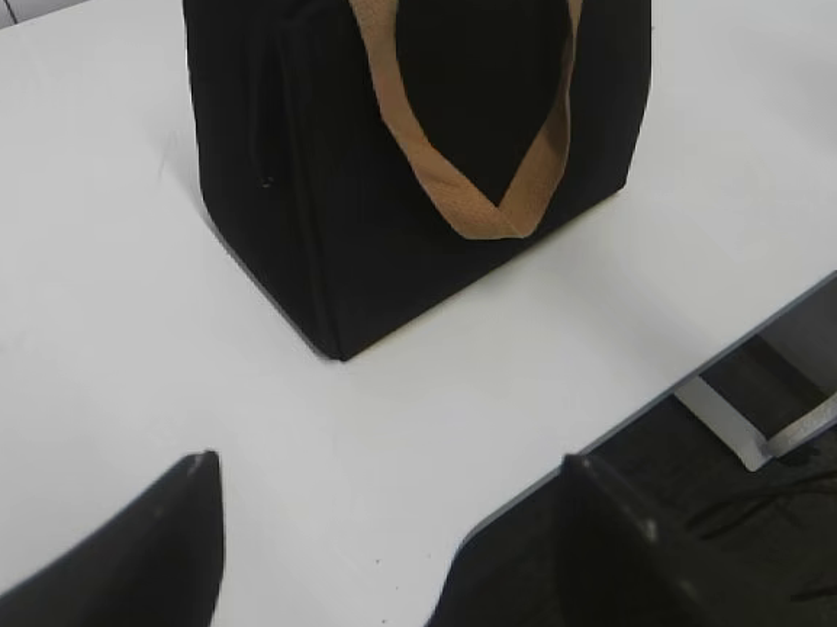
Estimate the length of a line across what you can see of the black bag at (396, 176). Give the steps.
Physical size: about 27.5 cm
Edges: (199, 176), (627, 176)
Size in pixels = 627 - 199 = 428 px
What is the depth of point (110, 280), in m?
0.432
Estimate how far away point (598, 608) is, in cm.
9.8
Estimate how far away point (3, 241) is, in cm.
45.1
